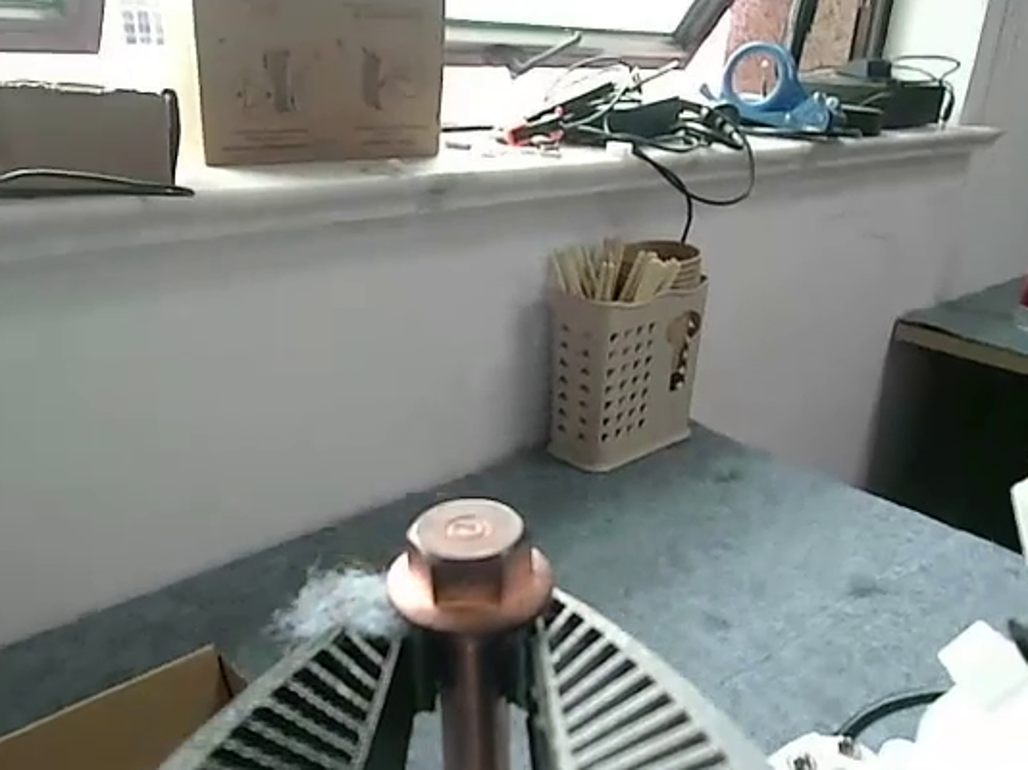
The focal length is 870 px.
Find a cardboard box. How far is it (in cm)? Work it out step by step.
Location: (308, 77)
Edge pixels: (187, 82), (441, 82)
Size in the image = 441 - 187 = 254 px
Real size ≈ 18.2 cm
Distance from the camera = focal length × real size / size in the image = 870 × 18.2 / 254 = 62.3 cm
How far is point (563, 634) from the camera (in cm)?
11.4
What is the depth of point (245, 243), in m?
0.55
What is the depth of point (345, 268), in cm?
60.8
